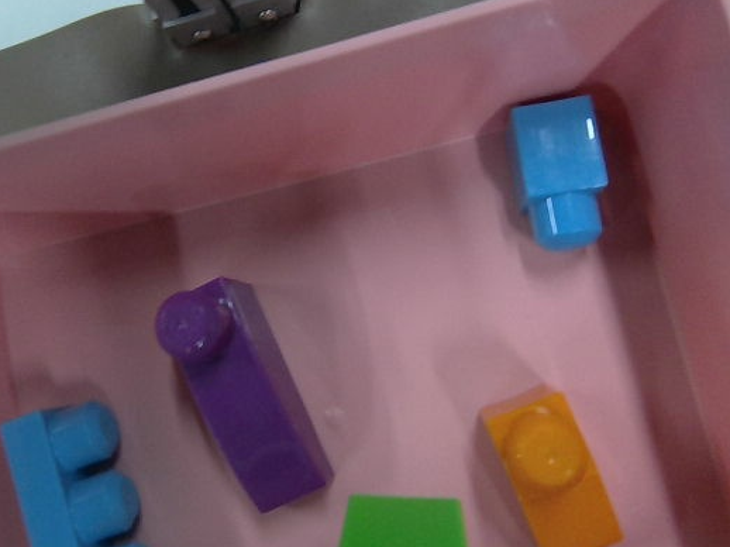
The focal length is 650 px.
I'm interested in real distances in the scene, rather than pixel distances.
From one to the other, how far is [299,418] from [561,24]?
182mm

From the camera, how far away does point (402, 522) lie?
168 mm

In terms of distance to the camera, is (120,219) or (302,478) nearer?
(302,478)

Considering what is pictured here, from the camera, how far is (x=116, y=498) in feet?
0.926

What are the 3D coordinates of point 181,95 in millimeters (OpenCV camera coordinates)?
(-60, -58, 210)

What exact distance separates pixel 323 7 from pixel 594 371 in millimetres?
209

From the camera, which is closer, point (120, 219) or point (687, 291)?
point (687, 291)

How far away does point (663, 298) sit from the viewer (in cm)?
28.0

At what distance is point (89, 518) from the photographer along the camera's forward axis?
278 millimetres

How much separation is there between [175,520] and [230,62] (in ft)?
0.718

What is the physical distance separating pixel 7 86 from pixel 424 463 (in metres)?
0.283

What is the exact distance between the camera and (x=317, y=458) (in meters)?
0.276

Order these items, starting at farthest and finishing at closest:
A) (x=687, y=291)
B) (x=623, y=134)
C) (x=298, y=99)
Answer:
(x=623, y=134) > (x=687, y=291) > (x=298, y=99)

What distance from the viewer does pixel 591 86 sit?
27.1cm

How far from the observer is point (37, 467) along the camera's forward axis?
0.912ft

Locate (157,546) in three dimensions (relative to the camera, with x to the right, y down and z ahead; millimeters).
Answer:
(-96, 126, 300)

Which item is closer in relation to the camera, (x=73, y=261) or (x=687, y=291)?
(x=687, y=291)

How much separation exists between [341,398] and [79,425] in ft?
0.379

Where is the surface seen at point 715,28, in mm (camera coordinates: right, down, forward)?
(105, -74, 197)

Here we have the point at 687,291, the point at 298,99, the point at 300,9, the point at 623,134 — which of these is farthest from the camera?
the point at 300,9

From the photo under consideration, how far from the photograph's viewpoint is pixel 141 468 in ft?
0.998

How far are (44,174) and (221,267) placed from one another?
0.090 meters

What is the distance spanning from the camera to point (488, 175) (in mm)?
295
